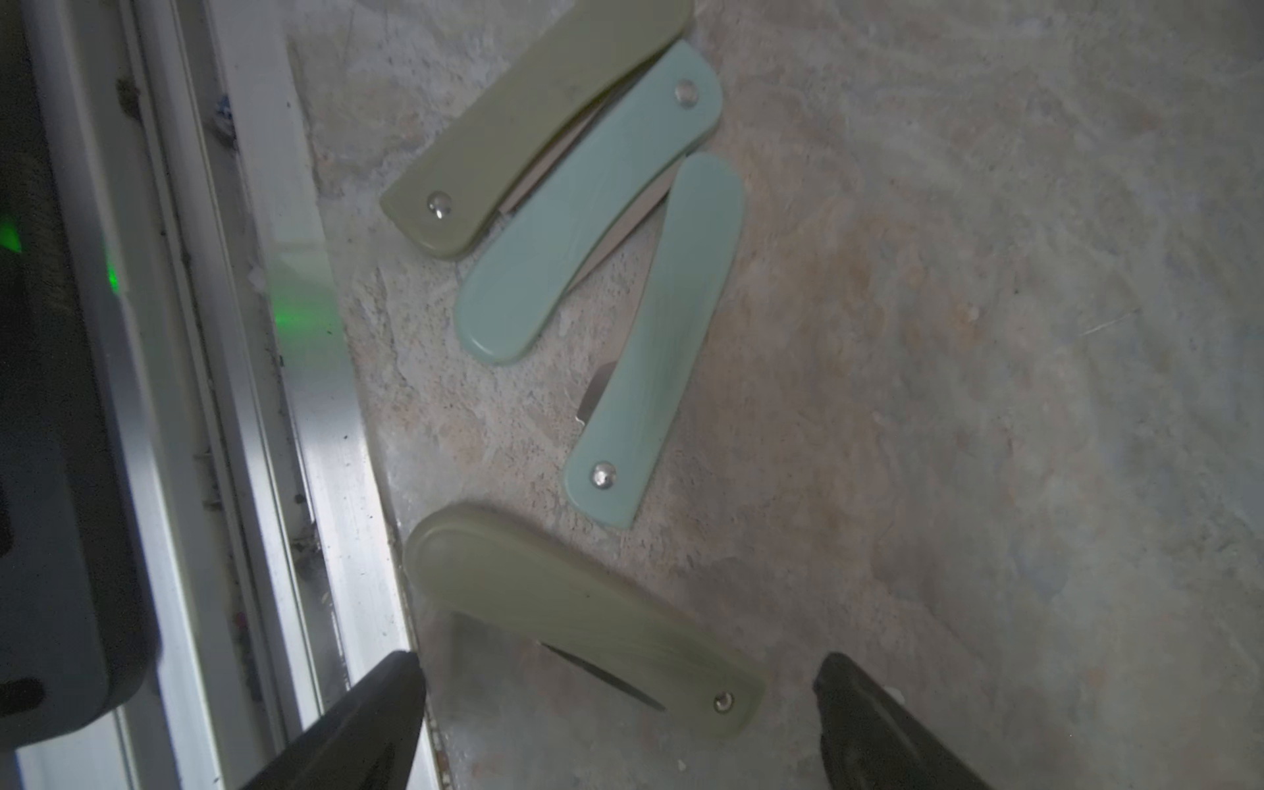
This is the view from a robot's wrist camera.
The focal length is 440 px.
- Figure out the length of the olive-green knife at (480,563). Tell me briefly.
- around 10.4 cm
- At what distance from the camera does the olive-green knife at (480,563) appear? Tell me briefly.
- About 11.1 cm from the camera.
